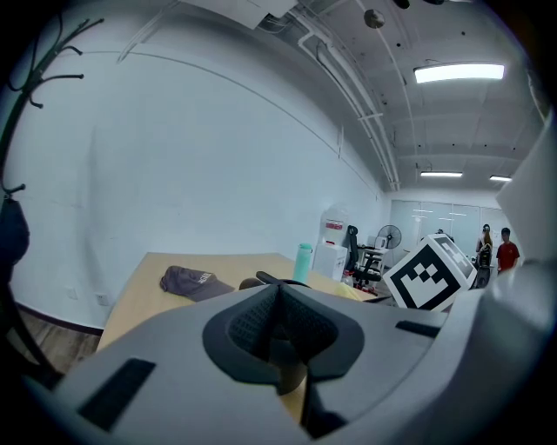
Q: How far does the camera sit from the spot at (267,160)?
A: 43 in, roughly.
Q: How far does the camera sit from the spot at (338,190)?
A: 72 in, roughly.
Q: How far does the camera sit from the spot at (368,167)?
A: 101 in, roughly.
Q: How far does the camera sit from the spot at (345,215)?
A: 59 in, roughly.
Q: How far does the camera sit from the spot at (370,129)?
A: 67 in, roughly.
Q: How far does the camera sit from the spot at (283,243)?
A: 51 in, roughly.
